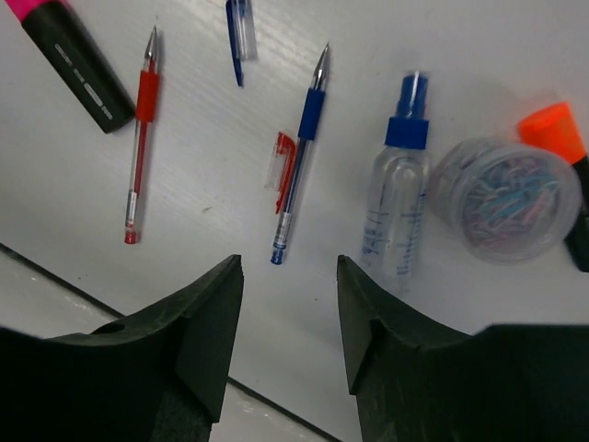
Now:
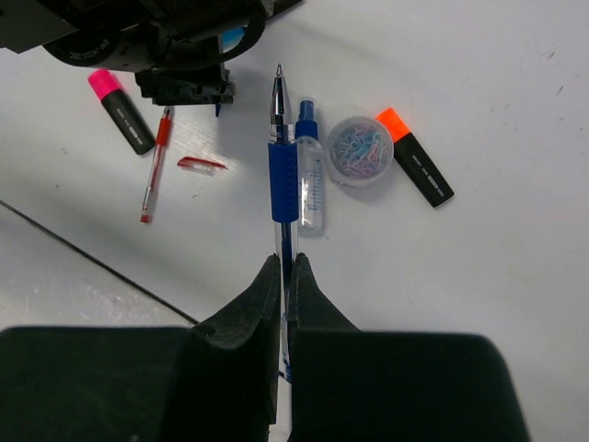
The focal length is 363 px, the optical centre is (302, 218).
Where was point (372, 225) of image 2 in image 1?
[475, 280]
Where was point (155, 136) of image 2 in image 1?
[134, 103]
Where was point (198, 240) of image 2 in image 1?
hidden
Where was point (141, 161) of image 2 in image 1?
[113, 140]
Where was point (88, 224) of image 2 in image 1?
[42, 231]
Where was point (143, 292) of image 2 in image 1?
hidden
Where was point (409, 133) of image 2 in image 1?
[585, 157]
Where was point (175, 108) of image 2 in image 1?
[165, 48]
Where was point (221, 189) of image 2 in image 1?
[249, 202]
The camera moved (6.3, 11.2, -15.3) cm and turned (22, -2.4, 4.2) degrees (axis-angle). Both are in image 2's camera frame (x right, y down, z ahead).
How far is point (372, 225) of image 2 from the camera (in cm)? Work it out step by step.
In image 1: (475, 280)
Lens distortion: small
Without the rotation = (475, 280) rotated by (-22, 2.4, -4.2) degrees = (533, 429)
Disparity in y = 429 − 225 = 204 px
Pixels from centre = 429 − 218 = 211 px
Depth = (focal length × move down − pixels from centre × move ahead) ÷ disparity = (363 × 11.2 − 211 × (-15.3)) ÷ 204 = (4065.6 − (-3228.3)) ÷ 204 = 7293.9 ÷ 204 = 35.8 cm
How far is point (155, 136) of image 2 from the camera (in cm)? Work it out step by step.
In image 1: (134, 103)
Lens distortion: small
Without the rotation = (134, 103) rotated by (-22, 2.4, -4.2) degrees = (156, 258)
Disparity in y = 258 − 136 = 122 px
Pixels from centre = 258 − 218 = 40 px
Depth = (focal length × move down − pixels from centre × move ahead) ÷ disparity = (363 × 11.2 − 40 × (-15.3)) ÷ 122 = (4065.6 − (-612)) ÷ 122 = 4677.6 ÷ 122 = 38.3 cm
